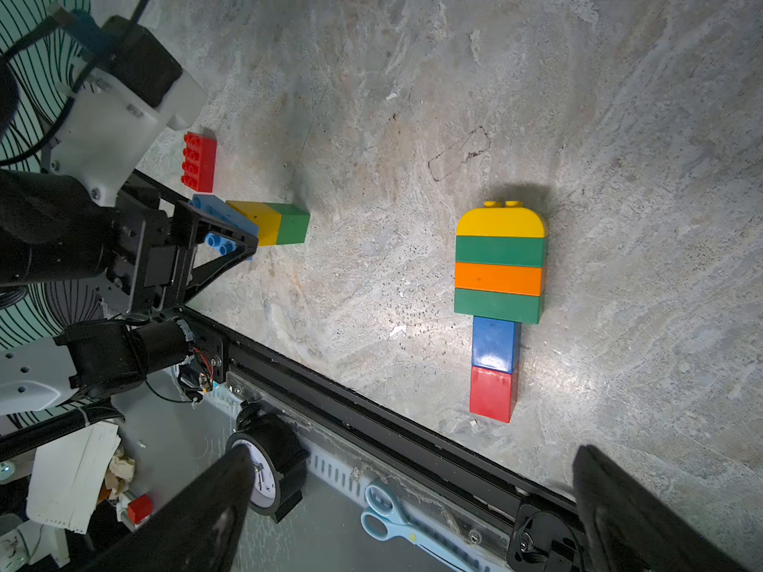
The green brick at (510, 251) left of the gripper?
no
How far are the gripper fingertips from the red lego brick at (494, 386)? Tell me briefly.
17.1 centimetres in a straight line.
by how far is the green brick at (510, 251) above or below the gripper axis in the wrist cam image
Answer in a sentence.
Shift 0.4 centimetres up to line up.
